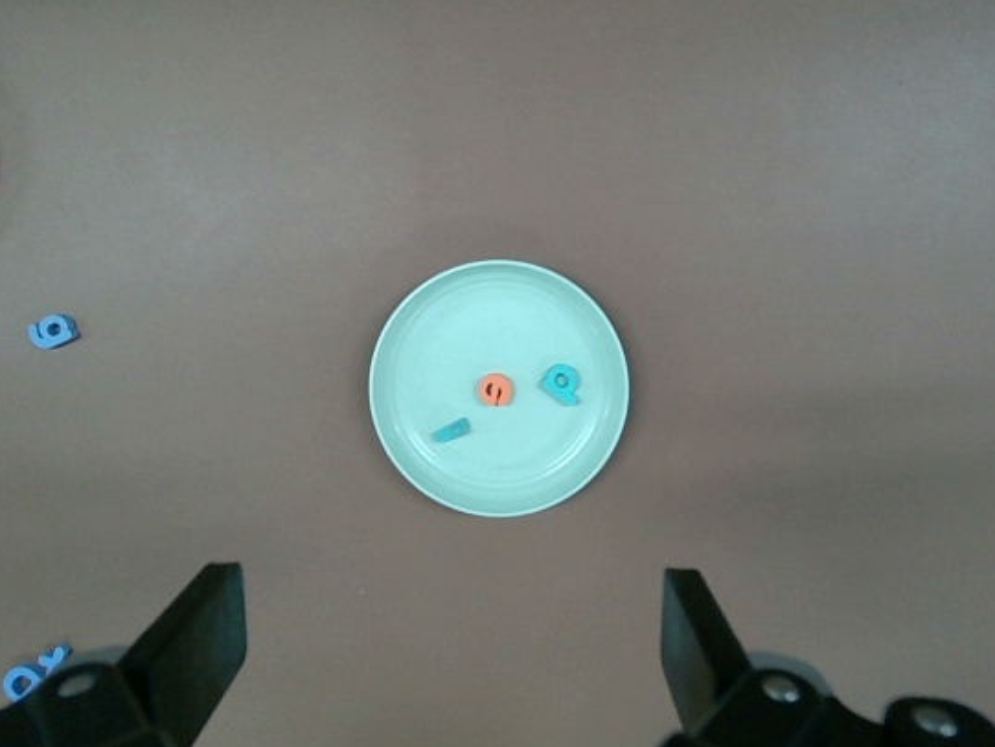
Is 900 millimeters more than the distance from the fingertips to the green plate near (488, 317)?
yes
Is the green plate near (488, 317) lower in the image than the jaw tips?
no
